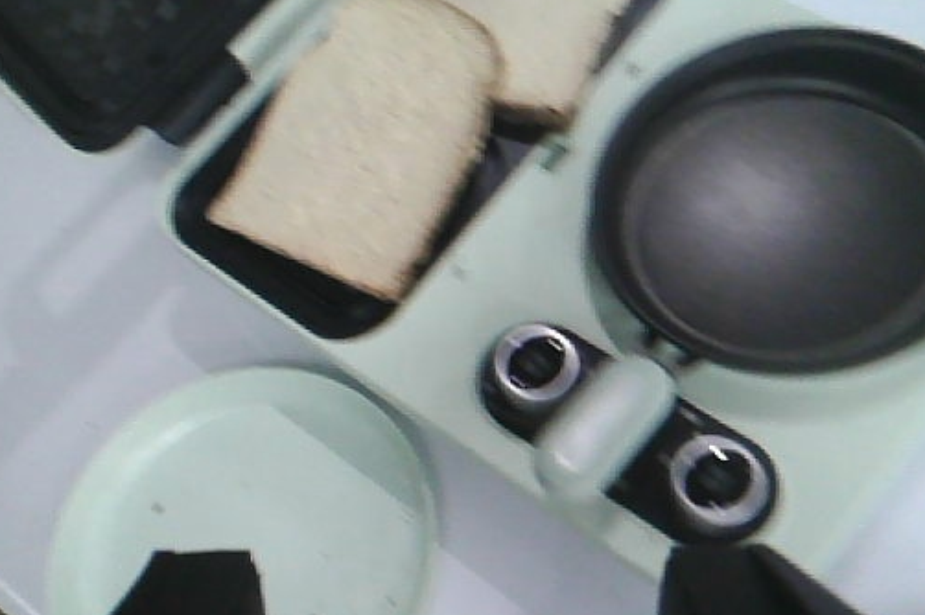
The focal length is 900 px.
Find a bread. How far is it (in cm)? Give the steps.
Position in the image: (362, 153)
Opposite edges: (303, 262), (436, 1)
Size in pixels = √((436 − 303)² + (262 − 1)²) = 293 px
True size ≈ 13.5 cm
Depth = focal length × true size ÷ size in pixels = 900 × 13.5 ÷ 293 = 41.5 cm
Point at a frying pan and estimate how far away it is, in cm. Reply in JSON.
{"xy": [807, 194], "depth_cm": 39.1}
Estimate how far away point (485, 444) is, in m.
0.375
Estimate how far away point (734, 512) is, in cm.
33.5
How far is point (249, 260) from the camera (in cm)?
42.6
